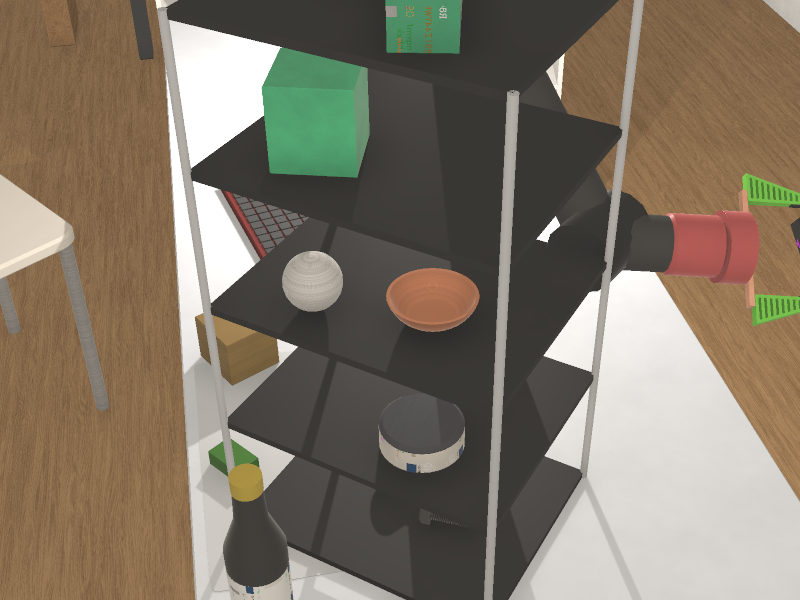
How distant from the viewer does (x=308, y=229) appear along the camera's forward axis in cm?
118.0

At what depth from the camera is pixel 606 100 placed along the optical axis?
358.5 cm

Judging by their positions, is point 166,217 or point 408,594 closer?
point 408,594

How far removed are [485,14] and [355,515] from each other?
0.608m

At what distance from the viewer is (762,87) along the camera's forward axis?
11.938 ft

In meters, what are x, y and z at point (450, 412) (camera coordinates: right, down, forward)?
(0.050, 0.111, 1.122)

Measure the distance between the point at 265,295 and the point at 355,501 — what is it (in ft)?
1.006

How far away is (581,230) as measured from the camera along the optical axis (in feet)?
3.732

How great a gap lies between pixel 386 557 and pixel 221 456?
239mm

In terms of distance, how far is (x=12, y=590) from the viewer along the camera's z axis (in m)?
2.094

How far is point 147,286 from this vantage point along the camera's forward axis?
2.838m

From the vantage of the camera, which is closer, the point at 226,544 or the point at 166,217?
the point at 226,544

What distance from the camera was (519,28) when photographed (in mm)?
858

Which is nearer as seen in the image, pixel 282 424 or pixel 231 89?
pixel 282 424

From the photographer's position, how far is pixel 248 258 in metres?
1.672

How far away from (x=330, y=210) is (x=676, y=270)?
0.422m

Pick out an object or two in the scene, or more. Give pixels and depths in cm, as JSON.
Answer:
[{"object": "ball", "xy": [312, 281], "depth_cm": 103.1}, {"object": "box", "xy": [315, 115], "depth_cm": 94.2}]

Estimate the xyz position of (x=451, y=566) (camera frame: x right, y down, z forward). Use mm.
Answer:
(54, 282, 1201)
